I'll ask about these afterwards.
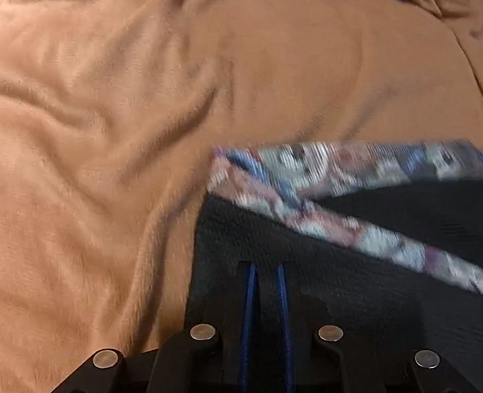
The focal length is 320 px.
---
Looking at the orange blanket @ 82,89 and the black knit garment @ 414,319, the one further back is the orange blanket.
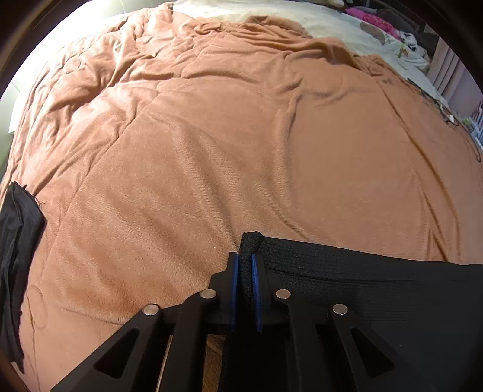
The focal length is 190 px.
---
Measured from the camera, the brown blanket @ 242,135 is 17 cm away.
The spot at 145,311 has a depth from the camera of 6 cm.
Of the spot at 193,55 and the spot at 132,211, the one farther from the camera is the spot at 193,55.
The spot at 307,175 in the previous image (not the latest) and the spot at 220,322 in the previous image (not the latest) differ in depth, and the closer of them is the spot at 220,322 in the previous image (not the latest).
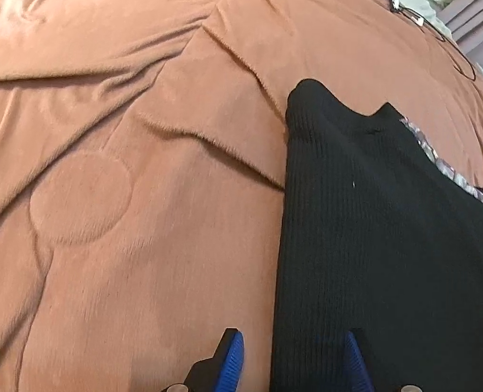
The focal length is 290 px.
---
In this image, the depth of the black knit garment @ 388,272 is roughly 14 cm.
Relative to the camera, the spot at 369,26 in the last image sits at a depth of 37 cm.
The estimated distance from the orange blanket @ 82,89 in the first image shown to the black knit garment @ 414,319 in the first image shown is 18 cm.
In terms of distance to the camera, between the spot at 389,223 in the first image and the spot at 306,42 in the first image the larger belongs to the spot at 306,42 in the first image.
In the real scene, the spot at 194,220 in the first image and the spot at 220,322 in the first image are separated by 5 cm, point to point.
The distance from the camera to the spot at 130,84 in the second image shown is 24 cm.
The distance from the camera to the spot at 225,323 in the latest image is 12 cm.
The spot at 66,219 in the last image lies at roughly 12 cm from the camera.
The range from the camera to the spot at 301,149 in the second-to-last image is 16 cm.
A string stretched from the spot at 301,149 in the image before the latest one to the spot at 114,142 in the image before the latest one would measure 21 cm.
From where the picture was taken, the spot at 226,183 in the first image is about 12 cm away.
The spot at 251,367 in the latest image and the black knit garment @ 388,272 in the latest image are 9 cm apart.
